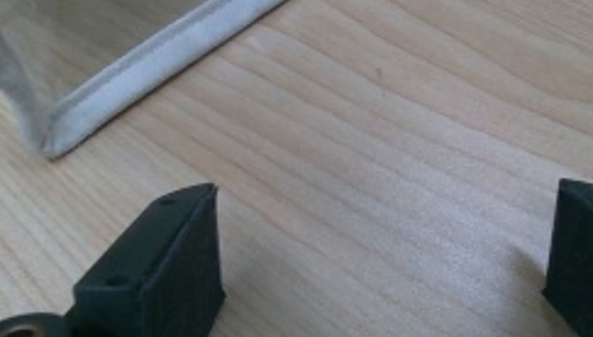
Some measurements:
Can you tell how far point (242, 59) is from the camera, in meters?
0.140 m
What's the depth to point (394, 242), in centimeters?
11.0 cm
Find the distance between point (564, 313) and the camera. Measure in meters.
0.094 m
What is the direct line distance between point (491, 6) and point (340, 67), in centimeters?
4.8 cm
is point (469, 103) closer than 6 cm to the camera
No
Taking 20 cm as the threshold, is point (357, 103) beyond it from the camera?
No
